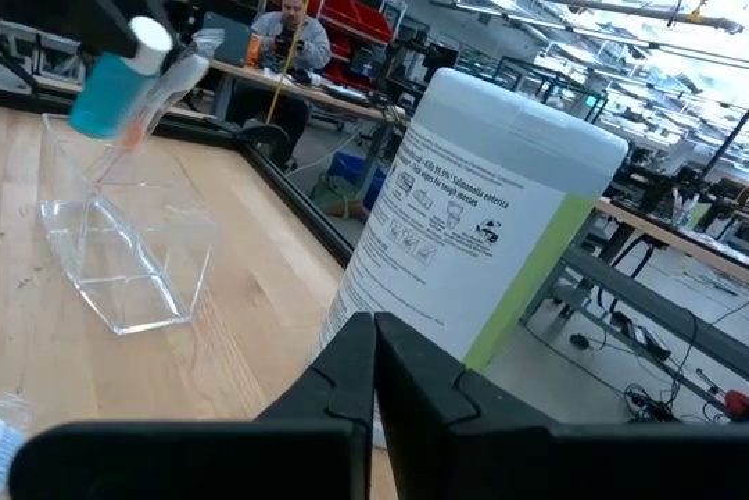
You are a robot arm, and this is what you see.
The distance separating the small teal toothpaste tube @ x=121, y=82 from the fingertips is 21.7 centimeters.
